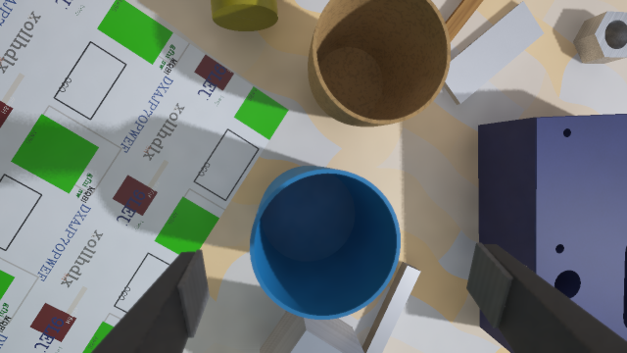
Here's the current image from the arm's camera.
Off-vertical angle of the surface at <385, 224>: 0°
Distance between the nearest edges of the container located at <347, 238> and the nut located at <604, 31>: 165 millimeters
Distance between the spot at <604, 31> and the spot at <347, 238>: 191 millimeters
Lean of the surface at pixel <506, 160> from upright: 0°
